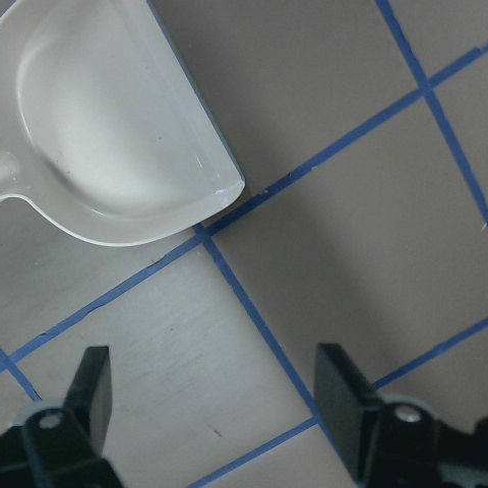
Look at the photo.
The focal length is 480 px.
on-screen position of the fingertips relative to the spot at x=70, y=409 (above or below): above
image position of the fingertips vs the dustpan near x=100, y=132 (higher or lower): lower
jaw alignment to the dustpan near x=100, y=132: 89 millimeters to the left, 80 millimeters up
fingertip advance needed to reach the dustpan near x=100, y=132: 284 millimeters
